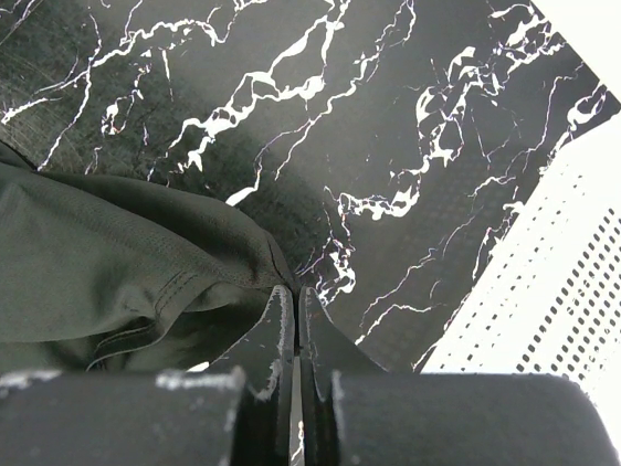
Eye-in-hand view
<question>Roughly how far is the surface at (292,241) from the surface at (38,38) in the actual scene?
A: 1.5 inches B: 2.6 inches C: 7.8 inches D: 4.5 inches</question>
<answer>C: 7.8 inches</answer>
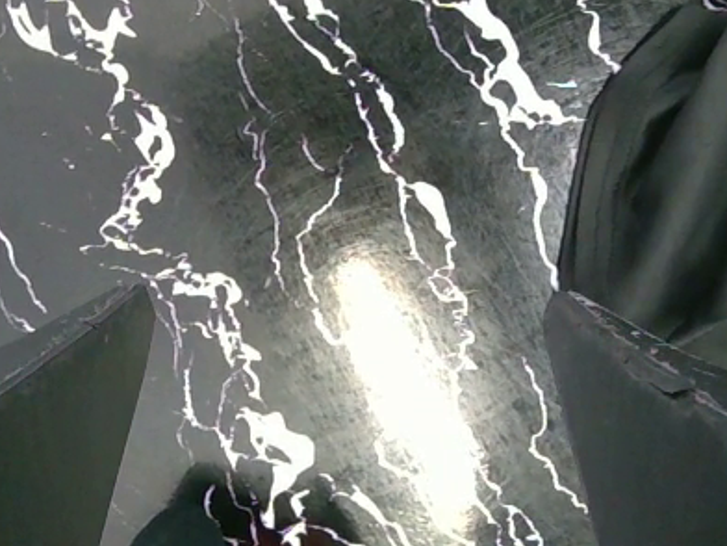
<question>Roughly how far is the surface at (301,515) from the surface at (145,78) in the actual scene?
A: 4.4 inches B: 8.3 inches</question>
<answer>B: 8.3 inches</answer>
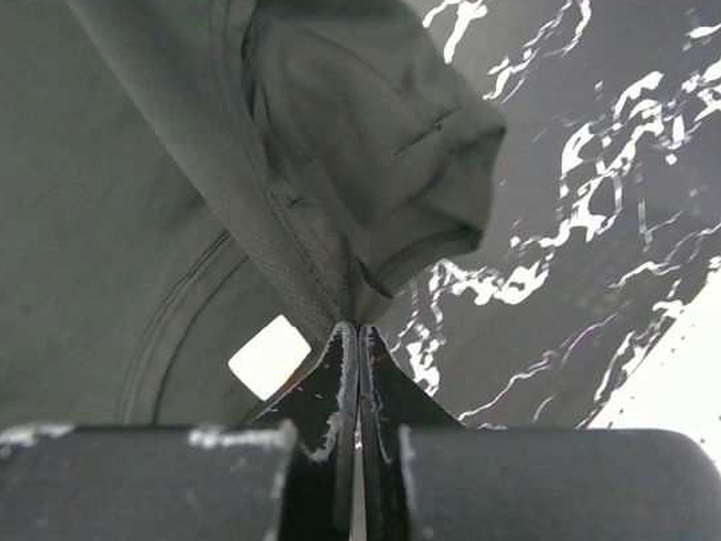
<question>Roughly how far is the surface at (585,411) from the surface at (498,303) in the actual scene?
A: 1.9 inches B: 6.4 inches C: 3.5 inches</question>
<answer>C: 3.5 inches</answer>
